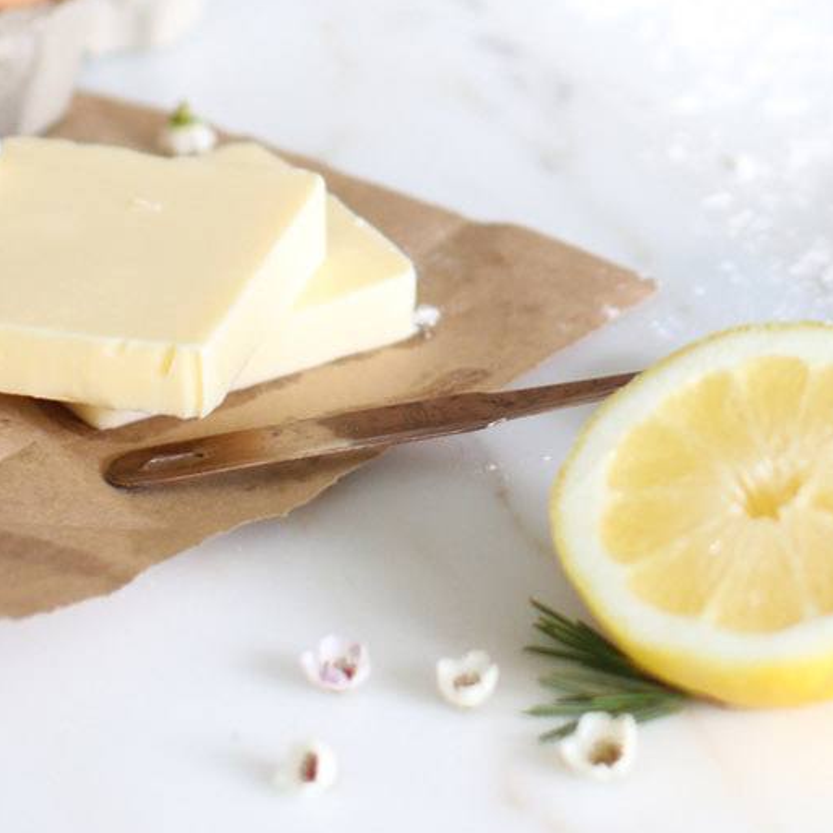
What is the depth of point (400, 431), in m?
0.77
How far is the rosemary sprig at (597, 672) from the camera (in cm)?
73.8
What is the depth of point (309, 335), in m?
0.79
